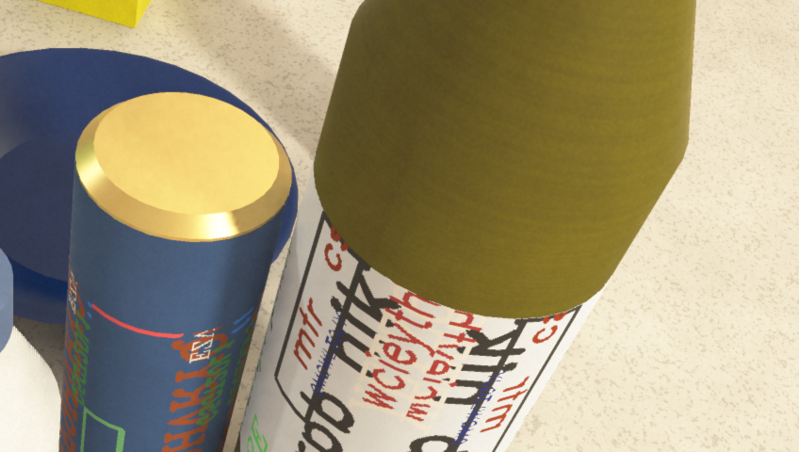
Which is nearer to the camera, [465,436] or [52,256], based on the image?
[465,436]

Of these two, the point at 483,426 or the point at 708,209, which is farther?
the point at 708,209

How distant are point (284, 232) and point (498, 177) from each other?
0.219 meters

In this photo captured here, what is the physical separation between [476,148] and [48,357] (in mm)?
225

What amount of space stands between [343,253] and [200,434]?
0.108 metres

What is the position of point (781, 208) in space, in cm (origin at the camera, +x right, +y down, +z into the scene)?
(20.6, -0.9, 53.5)

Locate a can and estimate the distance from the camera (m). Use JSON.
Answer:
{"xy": [166, 271], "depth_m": 0.237}

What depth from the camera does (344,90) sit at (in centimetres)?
20.5

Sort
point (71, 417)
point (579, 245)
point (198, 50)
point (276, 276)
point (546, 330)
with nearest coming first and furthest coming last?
point (579, 245) < point (546, 330) < point (71, 417) < point (276, 276) < point (198, 50)

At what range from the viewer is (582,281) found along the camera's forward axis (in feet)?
0.689

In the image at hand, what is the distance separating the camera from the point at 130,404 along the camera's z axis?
27.5 centimetres

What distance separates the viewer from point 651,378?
42.1cm

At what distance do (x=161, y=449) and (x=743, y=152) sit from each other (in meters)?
0.396

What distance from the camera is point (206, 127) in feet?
0.830

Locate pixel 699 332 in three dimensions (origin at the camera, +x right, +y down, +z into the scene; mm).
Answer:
(135, 48, 448)

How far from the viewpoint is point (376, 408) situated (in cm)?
23.5

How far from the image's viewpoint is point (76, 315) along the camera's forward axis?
26.5cm

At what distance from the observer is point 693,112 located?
581 millimetres
